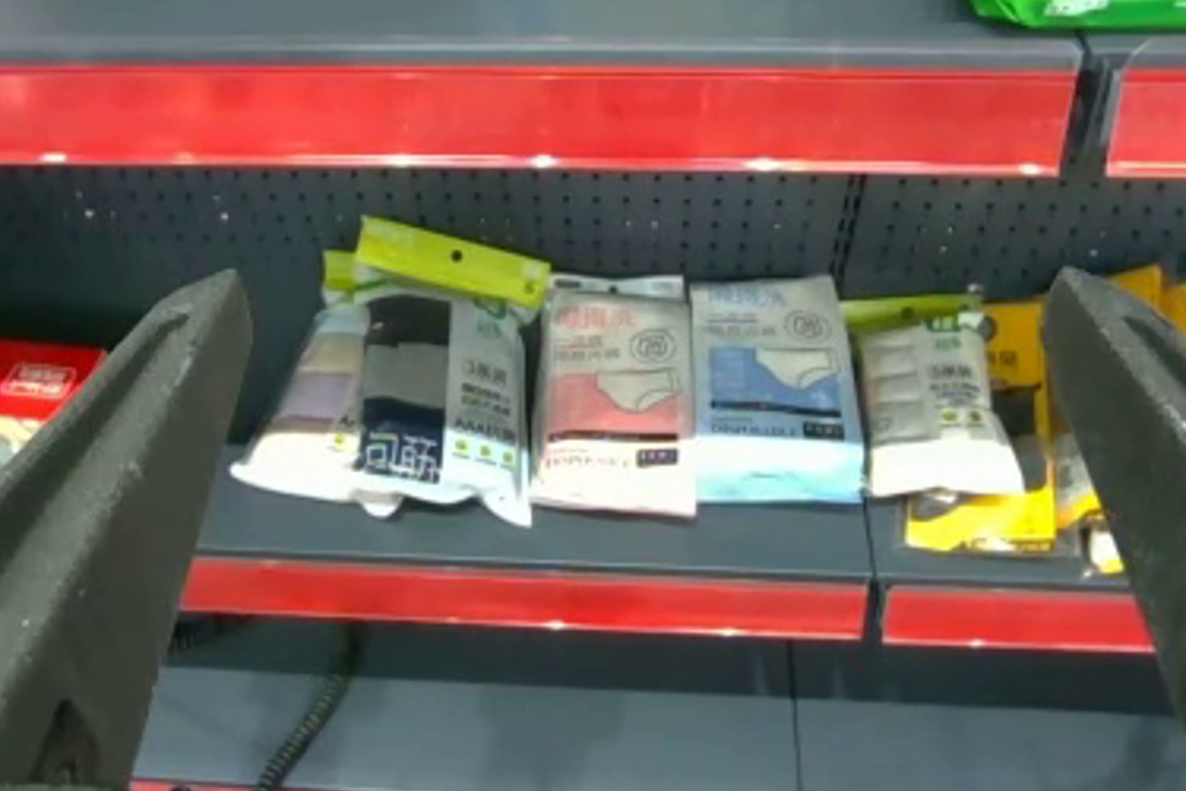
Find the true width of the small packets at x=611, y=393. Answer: Roughly 0.111 m.
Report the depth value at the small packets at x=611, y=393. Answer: 0.781 m.
